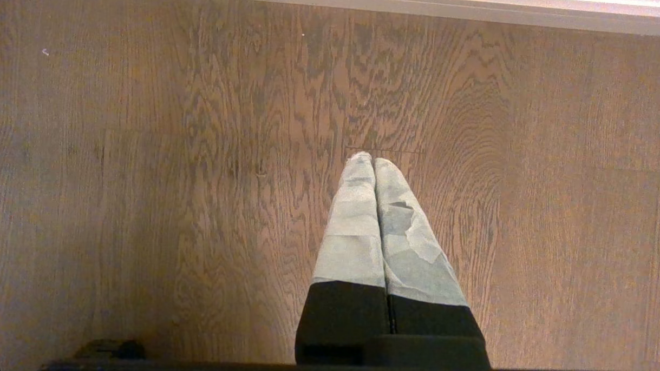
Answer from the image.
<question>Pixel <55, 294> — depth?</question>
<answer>about 584 mm</answer>
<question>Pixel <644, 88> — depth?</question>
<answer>about 562 mm</answer>
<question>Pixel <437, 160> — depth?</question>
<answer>about 568 mm</answer>
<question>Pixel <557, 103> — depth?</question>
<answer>about 563 mm</answer>
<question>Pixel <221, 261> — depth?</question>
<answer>about 579 mm</answer>
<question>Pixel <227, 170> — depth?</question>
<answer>about 572 mm</answer>
